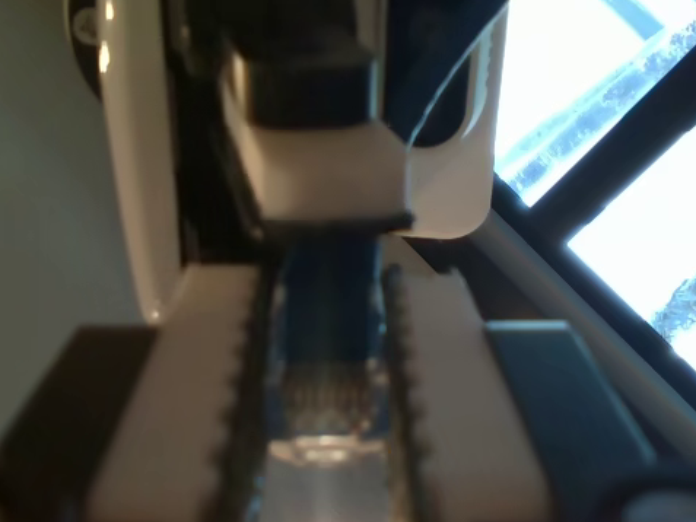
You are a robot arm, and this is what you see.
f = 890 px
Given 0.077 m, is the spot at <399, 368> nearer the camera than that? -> no
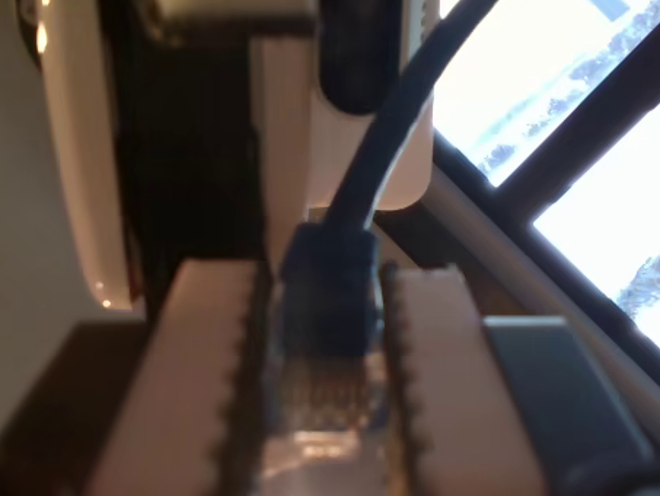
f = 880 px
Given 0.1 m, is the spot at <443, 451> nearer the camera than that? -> yes
